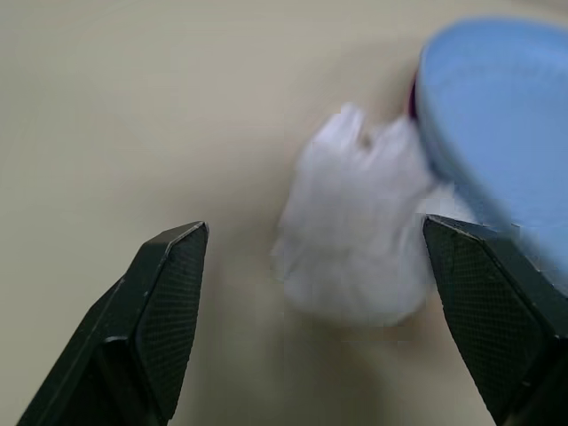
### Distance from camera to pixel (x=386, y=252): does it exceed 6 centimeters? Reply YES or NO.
YES

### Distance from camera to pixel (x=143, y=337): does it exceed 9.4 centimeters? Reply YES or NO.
NO

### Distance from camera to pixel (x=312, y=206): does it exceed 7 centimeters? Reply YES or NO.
YES

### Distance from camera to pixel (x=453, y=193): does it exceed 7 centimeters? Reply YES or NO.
YES

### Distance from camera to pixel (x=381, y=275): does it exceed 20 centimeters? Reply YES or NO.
NO

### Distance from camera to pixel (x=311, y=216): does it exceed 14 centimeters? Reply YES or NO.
NO

